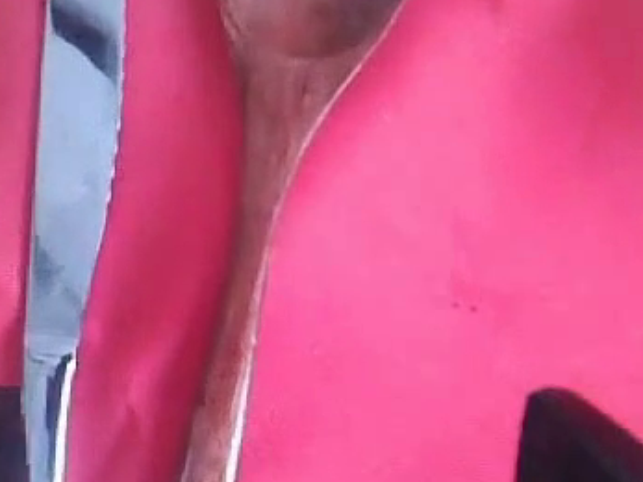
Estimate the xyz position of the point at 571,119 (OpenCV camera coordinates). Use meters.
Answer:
(0.048, -0.024, 0.180)

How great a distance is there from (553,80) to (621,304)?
0.148 feet

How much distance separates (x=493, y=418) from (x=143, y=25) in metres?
0.105

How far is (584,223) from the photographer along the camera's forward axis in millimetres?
180

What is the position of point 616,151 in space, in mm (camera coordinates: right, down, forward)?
(56, -17, 179)

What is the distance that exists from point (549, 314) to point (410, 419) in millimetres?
34

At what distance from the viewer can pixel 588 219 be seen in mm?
180

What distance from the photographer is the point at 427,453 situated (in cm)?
18.1

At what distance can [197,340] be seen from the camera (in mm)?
183

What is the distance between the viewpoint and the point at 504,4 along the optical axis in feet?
0.591

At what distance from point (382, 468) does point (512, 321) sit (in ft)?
0.125

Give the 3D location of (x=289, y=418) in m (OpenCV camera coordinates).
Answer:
(-0.006, 0.035, 0.182)

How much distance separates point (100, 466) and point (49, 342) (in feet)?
0.089

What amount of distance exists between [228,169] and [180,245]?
18 mm

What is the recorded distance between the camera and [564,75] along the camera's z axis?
0.590 feet

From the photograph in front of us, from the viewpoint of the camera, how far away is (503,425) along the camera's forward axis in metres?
0.181

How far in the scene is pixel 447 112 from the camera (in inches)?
7.14

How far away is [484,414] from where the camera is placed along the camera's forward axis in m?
0.181
